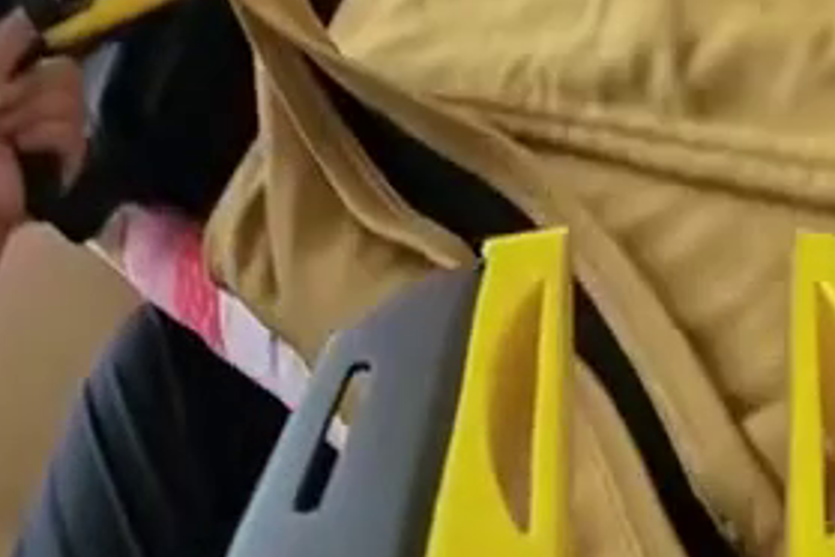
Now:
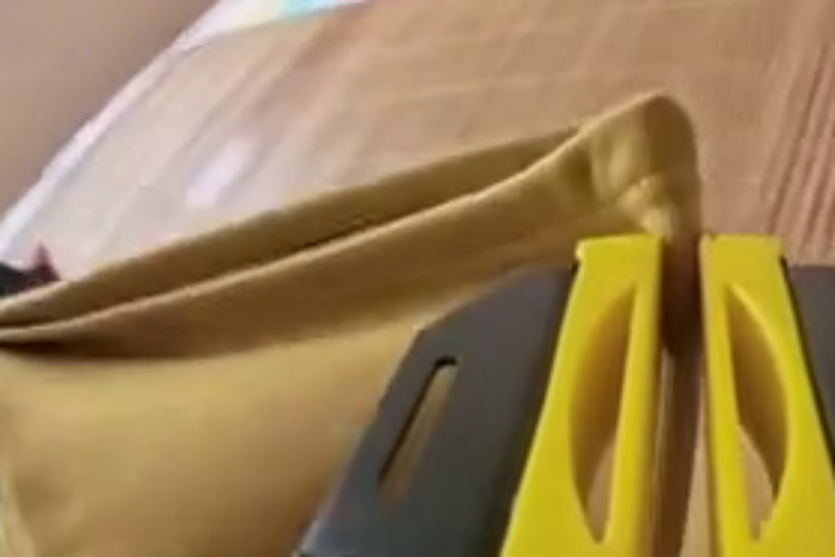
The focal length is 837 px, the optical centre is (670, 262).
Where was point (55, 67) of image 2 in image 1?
out of view
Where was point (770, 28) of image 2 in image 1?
out of view
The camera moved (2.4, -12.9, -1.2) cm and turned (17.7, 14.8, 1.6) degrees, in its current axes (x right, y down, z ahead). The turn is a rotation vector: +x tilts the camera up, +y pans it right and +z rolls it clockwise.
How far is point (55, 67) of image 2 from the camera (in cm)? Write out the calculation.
Same point in image 1: out of view, so can't triangulate
Estimated depth ≈ 146.8 cm
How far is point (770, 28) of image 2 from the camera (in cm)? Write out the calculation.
Same point in image 1: out of view, so can't triangulate
Estimated depth ≈ 67.4 cm
